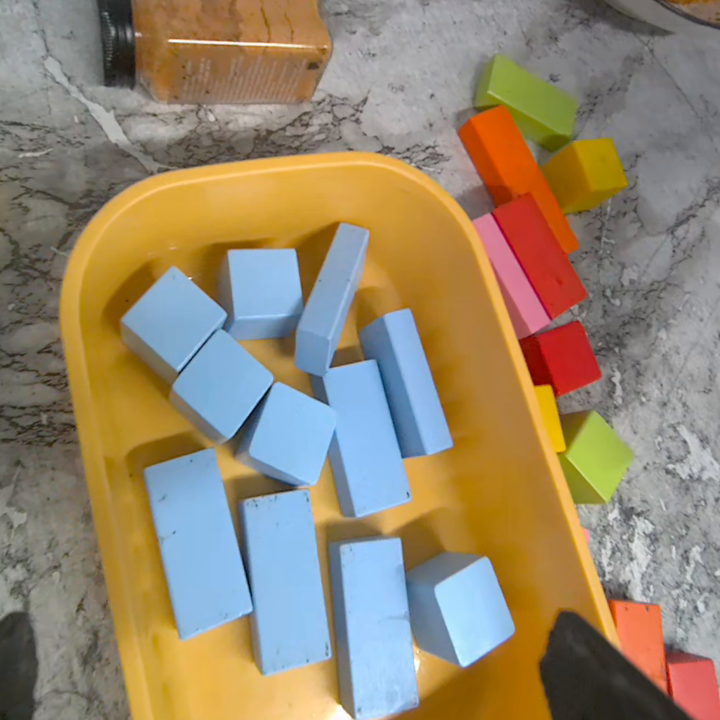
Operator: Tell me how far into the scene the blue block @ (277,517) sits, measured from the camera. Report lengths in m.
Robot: About 0.218 meters.
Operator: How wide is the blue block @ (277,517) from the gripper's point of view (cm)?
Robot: About 2.8 centimeters.
